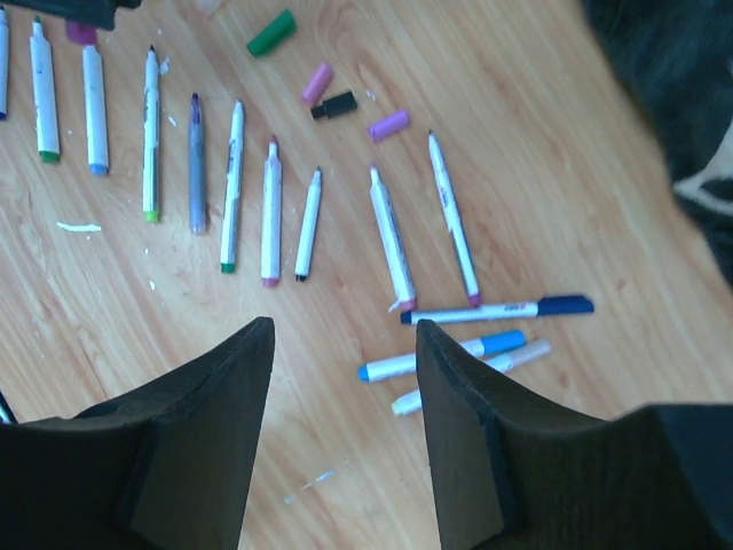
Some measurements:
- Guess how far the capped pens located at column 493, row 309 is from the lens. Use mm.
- About 324 millimeters.
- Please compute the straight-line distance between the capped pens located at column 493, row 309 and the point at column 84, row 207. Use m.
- About 0.315 meters.
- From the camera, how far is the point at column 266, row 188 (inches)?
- About 12.8 inches.
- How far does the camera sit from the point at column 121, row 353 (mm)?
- About 331 millimeters.
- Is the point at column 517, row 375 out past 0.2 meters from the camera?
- Yes.
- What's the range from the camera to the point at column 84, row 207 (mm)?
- About 335 millimeters.
